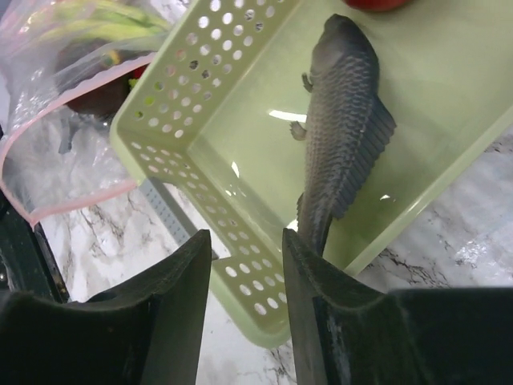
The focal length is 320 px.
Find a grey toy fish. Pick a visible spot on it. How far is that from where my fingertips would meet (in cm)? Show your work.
Where the fingertips would meet: at (245, 235), depth ≈ 14.9 cm
Grey toy fish: at (349, 126), depth ≈ 19.6 cm
Forward = object depth - fingertip depth = 19.6 - 14.9 = 4.7 cm
Right of the fingertips ≈ 6.3 cm
Down from the fingertips ≈ -6.2 cm
Distance = √(forward² + right² + down²) = √(4.7² + 6.3² + (-6.2)²) = 10.0 cm
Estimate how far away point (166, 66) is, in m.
0.244
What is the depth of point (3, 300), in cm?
3.3
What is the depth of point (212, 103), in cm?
29.7
